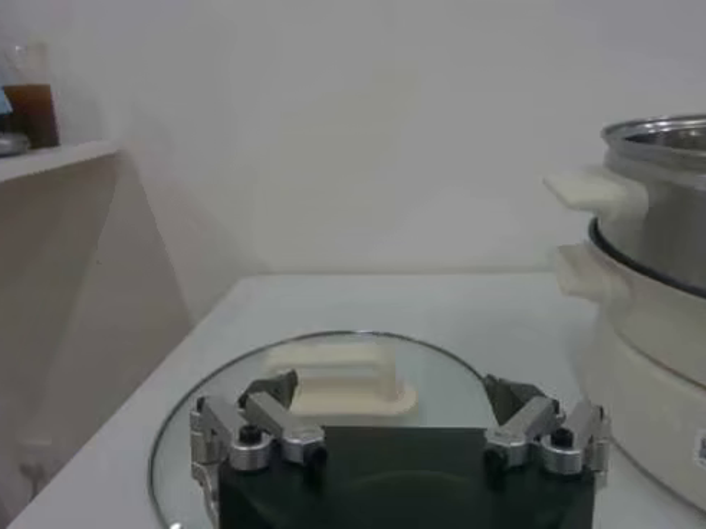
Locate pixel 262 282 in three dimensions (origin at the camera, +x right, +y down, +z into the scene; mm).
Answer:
(-131, 26, 693)

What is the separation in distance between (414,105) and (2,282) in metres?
0.740

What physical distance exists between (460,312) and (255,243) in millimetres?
325

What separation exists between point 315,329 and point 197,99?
0.355 metres

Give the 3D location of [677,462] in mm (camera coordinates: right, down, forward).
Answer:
(198, 120, 276)

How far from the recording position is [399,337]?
20.08 inches

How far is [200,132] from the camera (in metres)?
0.665

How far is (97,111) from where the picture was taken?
0.679 meters

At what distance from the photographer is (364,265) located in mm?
690

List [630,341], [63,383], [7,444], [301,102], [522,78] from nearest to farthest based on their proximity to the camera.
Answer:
[630,341] < [522,78] < [301,102] < [63,383] < [7,444]

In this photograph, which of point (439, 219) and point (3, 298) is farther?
point (3, 298)

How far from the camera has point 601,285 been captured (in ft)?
0.982

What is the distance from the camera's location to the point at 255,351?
1.698ft

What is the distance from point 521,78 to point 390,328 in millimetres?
343

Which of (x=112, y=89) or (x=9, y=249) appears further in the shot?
(x=9, y=249)

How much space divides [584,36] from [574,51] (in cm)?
1.8

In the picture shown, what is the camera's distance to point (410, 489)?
5.17 inches

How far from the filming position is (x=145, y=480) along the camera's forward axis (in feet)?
1.209

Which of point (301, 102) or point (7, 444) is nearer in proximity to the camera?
point (301, 102)

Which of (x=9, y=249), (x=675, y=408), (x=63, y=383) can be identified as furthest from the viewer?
(x=63, y=383)

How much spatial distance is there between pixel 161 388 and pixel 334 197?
0.329m

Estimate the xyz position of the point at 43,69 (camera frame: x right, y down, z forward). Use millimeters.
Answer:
(-400, -252, 627)

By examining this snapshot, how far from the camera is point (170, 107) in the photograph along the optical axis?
659mm
